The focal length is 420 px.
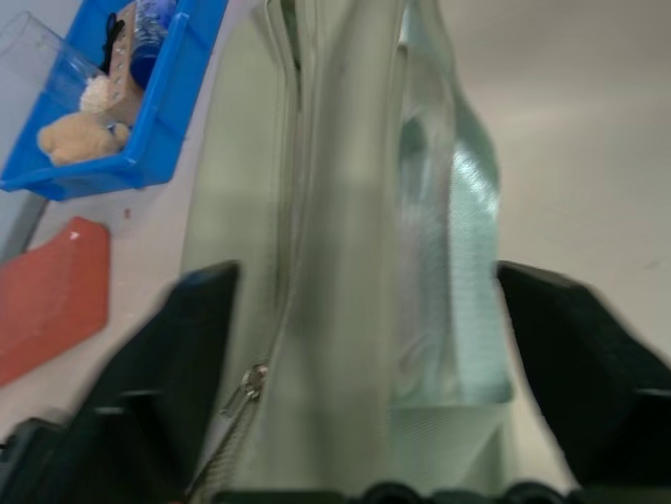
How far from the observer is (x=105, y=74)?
50.6cm

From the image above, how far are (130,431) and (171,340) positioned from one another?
0.015 meters

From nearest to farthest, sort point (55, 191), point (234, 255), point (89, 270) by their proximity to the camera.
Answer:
1. point (234, 255)
2. point (89, 270)
3. point (55, 191)

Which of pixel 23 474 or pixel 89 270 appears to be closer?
pixel 23 474

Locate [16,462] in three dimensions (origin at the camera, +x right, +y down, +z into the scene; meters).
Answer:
(-0.256, 0.167, 0.327)

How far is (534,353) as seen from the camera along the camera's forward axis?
87 mm

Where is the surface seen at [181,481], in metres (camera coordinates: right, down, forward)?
(-0.027, 0.040, 0.072)

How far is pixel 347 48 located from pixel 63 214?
508mm

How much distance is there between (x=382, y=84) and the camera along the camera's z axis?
0.389ft

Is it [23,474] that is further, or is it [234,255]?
[23,474]

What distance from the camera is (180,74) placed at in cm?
42.8

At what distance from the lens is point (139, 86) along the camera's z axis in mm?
481

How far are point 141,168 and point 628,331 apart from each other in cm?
41.3

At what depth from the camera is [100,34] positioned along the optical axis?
22.66 inches

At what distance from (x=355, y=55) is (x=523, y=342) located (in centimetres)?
9.1

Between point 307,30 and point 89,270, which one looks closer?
point 307,30

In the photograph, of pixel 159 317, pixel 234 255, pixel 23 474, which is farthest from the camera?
pixel 23 474

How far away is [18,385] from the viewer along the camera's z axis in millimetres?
422

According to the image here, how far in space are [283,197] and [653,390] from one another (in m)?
0.094

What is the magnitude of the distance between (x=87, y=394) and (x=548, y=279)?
87 millimetres

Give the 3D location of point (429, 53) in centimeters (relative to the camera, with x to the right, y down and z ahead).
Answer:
(3.4, -7.3, 14.8)

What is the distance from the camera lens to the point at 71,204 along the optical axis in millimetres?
497

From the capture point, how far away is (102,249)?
1.375 ft
